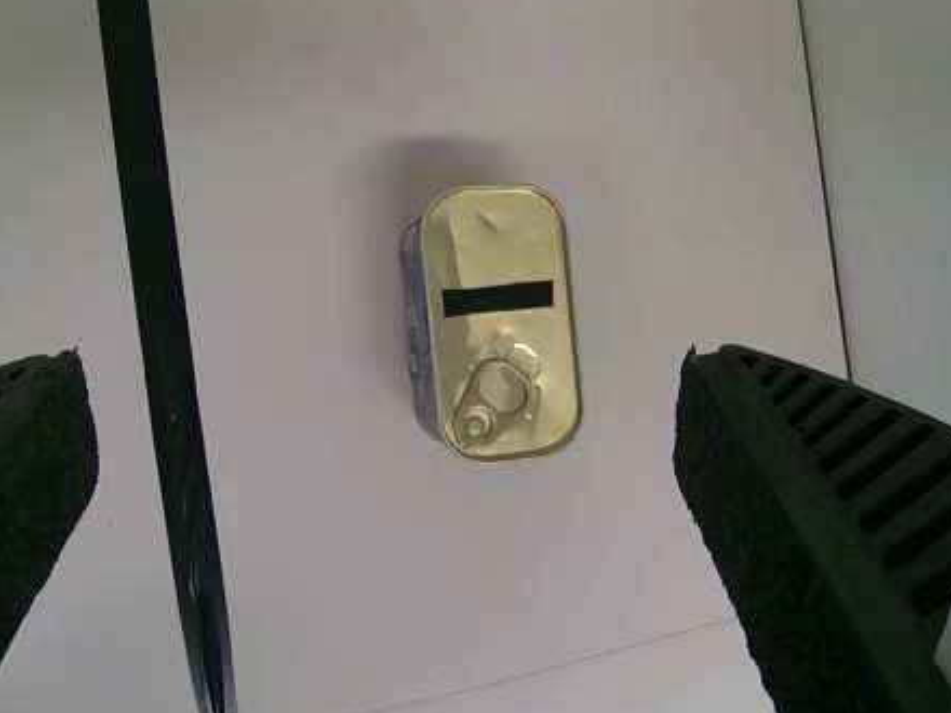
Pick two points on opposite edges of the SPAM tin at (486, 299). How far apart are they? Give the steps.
True size ≈ 9.9 cm
Opposite edges: (475, 187), (502, 458)
Size in the image = sqrt((502 - 475)^2 + (458 - 187)^2) = 272 px
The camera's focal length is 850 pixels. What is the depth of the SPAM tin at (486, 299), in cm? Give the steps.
Depth = focal length * true size / size in the image = 850 * 9.9 / 272 = 30.9 cm
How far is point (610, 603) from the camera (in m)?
0.369
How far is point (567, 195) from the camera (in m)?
0.373
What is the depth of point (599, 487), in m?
0.371
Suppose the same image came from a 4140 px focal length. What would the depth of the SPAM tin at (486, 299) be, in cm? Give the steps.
Depth = focal length * true size / size in the image = 4140 * 9.9 / 272 = 150.7 cm
